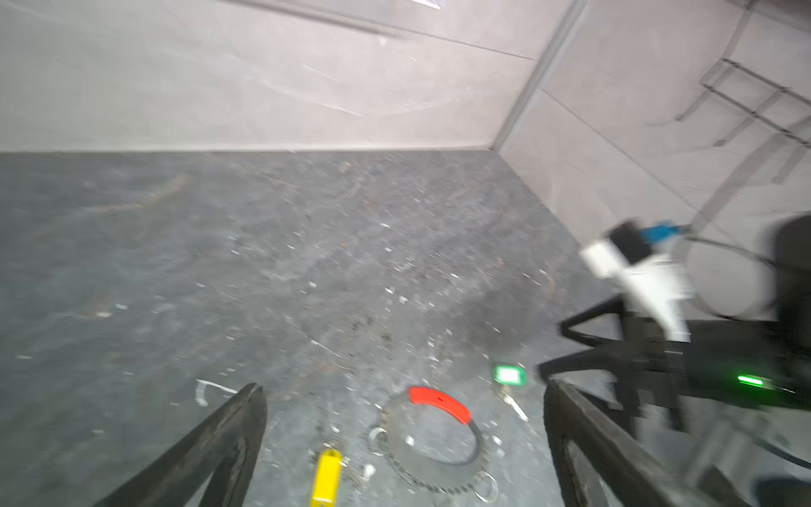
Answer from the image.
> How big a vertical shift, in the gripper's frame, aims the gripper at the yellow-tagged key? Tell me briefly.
A correction of 22.7cm down.
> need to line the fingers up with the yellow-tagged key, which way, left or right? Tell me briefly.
Left, I think.
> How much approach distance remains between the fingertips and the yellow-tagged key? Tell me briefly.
9.2cm or so.
